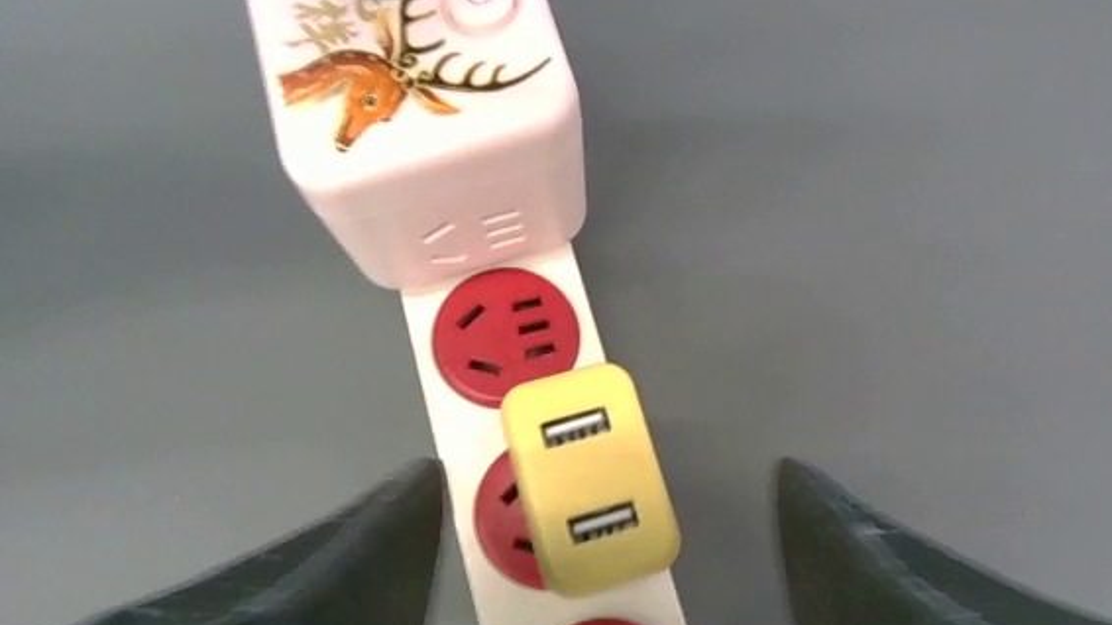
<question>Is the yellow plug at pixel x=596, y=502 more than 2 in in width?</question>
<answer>nope</answer>
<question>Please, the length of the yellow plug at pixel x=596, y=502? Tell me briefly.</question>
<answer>The overall length of the yellow plug at pixel x=596, y=502 works out to 1.7 in.</answer>
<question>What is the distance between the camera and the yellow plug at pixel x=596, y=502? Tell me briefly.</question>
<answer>The z-distance from the camera to the yellow plug at pixel x=596, y=502 is 5.9 in.</answer>
